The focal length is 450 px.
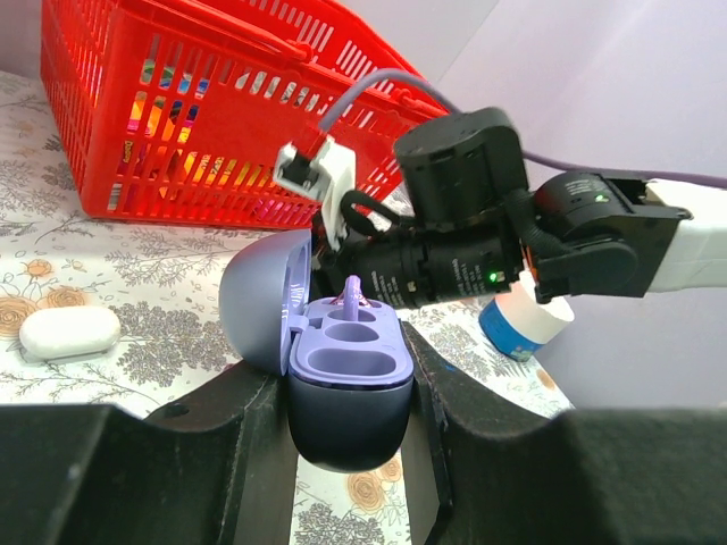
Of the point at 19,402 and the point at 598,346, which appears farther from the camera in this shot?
the point at 598,346

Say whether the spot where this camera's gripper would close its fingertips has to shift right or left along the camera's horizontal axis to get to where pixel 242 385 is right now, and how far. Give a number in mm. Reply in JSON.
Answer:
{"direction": "left", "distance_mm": 21}

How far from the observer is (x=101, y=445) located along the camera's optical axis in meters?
0.036

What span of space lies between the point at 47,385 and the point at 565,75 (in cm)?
87.4

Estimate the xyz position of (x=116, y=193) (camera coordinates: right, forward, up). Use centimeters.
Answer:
(-23.1, 43.0, 8.1)

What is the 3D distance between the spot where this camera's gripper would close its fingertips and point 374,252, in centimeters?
16.2

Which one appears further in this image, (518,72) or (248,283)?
(518,72)

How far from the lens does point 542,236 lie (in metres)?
0.260

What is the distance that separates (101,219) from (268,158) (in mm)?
182

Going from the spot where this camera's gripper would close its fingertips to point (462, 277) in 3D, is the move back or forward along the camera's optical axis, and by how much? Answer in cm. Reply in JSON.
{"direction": "forward", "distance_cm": 13.8}

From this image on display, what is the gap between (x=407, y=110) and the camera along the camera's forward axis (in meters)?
0.498

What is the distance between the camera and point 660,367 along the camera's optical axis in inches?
27.54

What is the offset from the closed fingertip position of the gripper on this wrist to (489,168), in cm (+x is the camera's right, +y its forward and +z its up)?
(7.8, 10.5, 8.0)

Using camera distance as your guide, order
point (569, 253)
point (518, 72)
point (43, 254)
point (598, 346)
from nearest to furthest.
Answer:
point (569, 253)
point (43, 254)
point (598, 346)
point (518, 72)

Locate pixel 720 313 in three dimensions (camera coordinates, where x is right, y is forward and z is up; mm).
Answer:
(538, 647, -55)

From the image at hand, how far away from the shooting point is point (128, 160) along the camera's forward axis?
0.405 m

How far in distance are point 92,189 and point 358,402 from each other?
0.419 m

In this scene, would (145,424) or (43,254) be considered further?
(43,254)

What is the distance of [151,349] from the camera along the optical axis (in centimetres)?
38.5

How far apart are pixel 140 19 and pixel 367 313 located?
0.974ft

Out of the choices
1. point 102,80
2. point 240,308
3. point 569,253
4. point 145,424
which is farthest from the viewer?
point 102,80

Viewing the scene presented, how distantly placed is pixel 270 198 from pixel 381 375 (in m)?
0.463

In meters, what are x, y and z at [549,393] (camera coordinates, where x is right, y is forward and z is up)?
(0.319, 0.726, -0.192)

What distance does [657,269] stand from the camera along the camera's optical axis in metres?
0.264

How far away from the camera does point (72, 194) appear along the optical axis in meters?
0.453

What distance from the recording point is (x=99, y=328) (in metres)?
0.345
